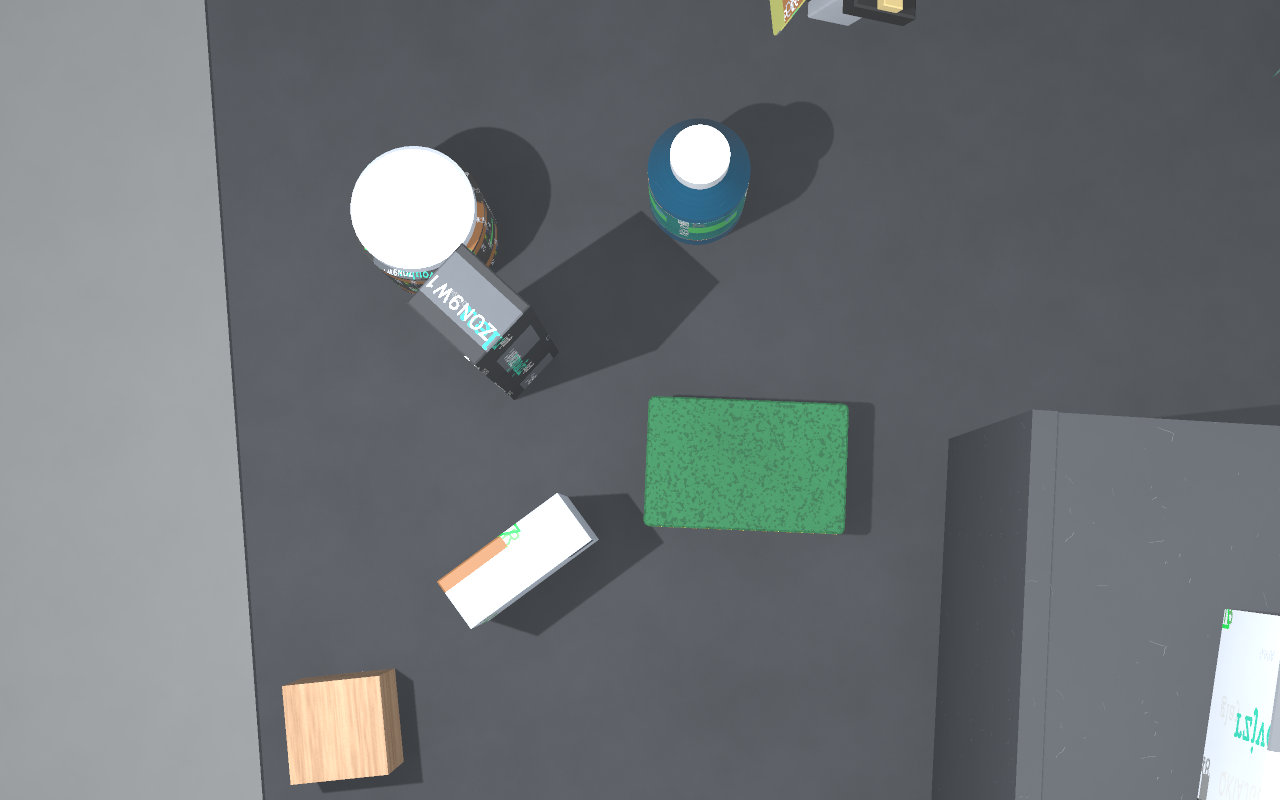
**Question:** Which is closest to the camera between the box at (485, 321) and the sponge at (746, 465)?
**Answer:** The box is in front.

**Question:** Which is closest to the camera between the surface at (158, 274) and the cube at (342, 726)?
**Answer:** The cube at (342, 726) is in front.

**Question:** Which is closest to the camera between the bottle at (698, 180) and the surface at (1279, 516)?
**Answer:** The surface at (1279, 516) is in front.

